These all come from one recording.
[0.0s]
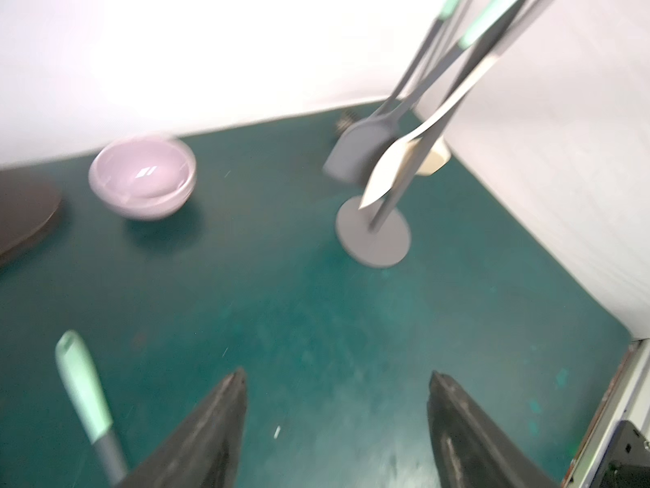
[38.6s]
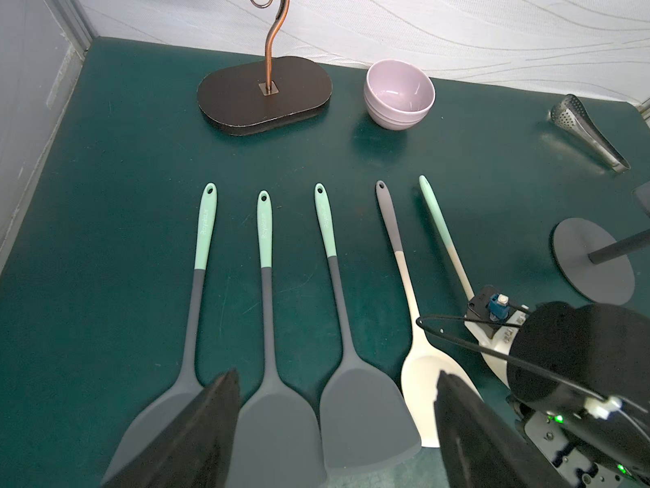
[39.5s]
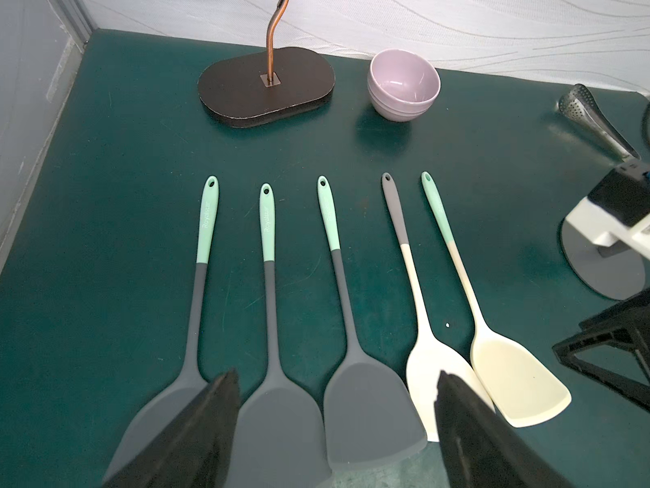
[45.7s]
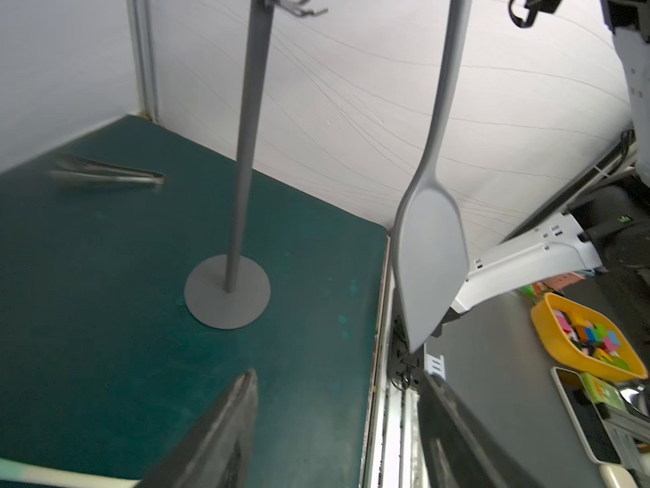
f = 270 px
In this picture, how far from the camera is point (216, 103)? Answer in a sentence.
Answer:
I'd estimate 67.8cm.
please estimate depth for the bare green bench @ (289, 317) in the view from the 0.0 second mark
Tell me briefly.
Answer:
Maybe 37.6cm.
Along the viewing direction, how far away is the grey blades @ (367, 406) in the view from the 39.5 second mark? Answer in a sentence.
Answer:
It's about 28.8cm away.
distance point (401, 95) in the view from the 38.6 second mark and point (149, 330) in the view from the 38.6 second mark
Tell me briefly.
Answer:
About 47.2cm apart.
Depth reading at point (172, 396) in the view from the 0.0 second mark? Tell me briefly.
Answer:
Depth: 30.6cm.
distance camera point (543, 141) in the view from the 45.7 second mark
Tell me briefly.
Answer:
Roughly 53.7cm.
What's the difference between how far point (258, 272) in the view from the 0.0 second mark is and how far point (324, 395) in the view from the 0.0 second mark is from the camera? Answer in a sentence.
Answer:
Point (258, 272) in the view from the 0.0 second mark is 5.7cm farther back.
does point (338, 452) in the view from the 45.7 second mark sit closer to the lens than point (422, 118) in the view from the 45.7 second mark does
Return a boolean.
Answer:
True
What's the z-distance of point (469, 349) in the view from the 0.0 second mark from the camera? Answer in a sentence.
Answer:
I'd estimate 41.2cm.
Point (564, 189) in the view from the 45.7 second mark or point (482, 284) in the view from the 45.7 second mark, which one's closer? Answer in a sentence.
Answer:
Point (482, 284) in the view from the 45.7 second mark is closer to the camera.
